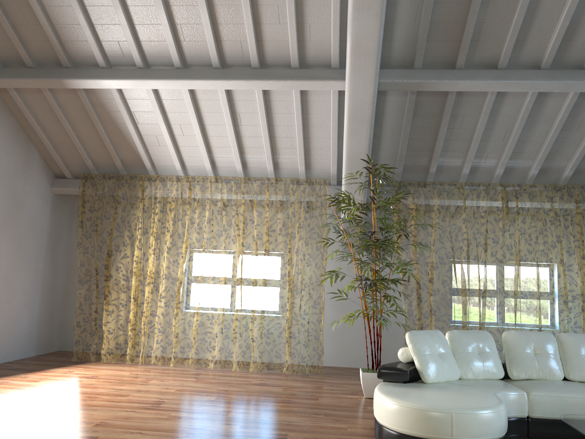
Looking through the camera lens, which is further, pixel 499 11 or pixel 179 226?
pixel 179 226

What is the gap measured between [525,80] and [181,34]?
11.6 feet

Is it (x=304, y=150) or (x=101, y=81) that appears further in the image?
(x=304, y=150)

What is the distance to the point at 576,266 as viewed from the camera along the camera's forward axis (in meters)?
11.1

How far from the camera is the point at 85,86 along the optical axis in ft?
18.4

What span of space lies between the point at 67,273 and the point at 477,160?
20.4 ft

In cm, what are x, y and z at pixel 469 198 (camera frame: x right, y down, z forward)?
(416, -50, 1189)

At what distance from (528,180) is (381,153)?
1976 millimetres

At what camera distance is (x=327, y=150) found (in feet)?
21.5

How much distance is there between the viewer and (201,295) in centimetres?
1485

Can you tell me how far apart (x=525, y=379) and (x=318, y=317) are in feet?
29.9

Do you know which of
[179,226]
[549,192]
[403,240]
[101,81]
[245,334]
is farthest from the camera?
[179,226]

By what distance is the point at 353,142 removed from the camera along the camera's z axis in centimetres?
555

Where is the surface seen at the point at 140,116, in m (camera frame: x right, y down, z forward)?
(-1.89, -1.28, 6.30)

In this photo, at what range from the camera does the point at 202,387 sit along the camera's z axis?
17.7ft

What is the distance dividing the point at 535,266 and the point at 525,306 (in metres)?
0.93

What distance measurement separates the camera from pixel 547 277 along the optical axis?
11258 millimetres

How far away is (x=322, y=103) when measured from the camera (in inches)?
232

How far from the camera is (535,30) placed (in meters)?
4.89

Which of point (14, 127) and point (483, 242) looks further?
point (483, 242)

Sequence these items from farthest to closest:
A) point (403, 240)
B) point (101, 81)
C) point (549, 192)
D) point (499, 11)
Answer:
point (403, 240)
point (549, 192)
point (101, 81)
point (499, 11)

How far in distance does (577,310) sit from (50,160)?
10.6 metres

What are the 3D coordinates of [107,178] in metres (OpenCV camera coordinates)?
(-6.09, -1.36, 16.65)
